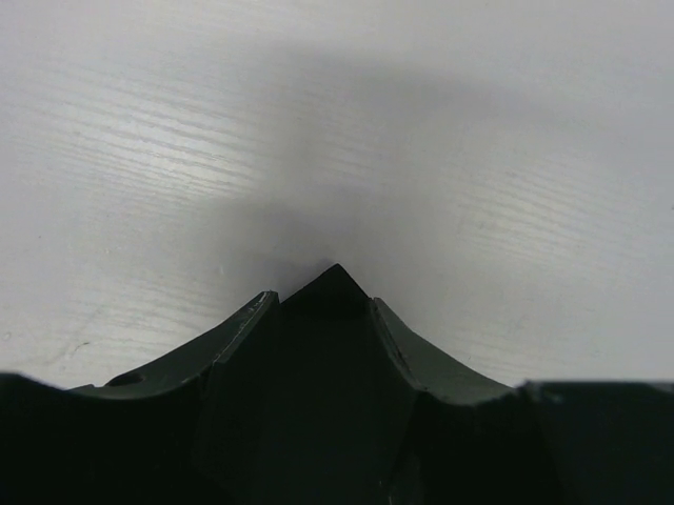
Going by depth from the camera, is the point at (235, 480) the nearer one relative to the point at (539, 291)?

Yes.

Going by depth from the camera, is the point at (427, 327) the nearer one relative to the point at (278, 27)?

No.

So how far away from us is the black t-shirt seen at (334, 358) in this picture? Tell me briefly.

Maybe 163 mm.

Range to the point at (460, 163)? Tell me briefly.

155 mm.

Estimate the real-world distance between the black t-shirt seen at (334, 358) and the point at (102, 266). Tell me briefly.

Roughly 92 mm in a straight line.

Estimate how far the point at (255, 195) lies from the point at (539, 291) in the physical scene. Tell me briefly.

Close to 122 mm.

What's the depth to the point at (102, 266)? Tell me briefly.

The point at (102, 266) sits about 148 mm away.

